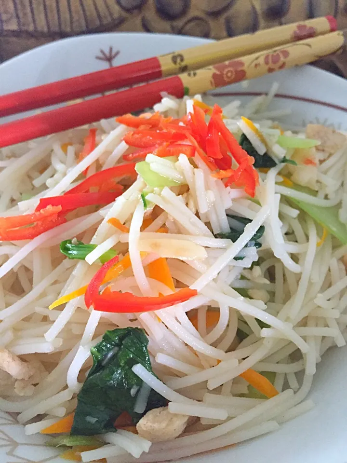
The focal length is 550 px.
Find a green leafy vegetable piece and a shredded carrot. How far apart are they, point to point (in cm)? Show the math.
Green leafy vegetable piece: pixel (113, 382), depth ≈ 16.8 cm
Shredded carrot: pixel (107, 279), depth ≈ 17.3 cm
Difference in the image plane ≈ 3.1 cm
Depth difference = 17.3 − 16.8 = 0.5 cm
Straight-line distance = √(difference in the image plane² + depth difference²) = √(3.1² + 0.5²) = 3.1 cm
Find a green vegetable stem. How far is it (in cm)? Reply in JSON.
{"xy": [83, 251], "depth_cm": 17.9}
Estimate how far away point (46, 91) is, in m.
0.23
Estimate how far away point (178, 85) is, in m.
0.24
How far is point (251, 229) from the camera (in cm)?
18.3
